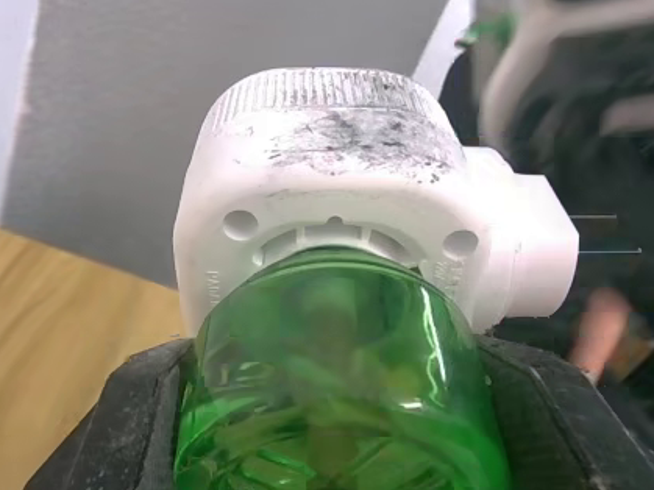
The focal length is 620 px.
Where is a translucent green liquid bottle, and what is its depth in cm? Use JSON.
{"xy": [337, 392], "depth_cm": 6.9}
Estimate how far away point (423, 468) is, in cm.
7.6
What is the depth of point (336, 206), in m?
0.089
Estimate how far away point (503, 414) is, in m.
0.078
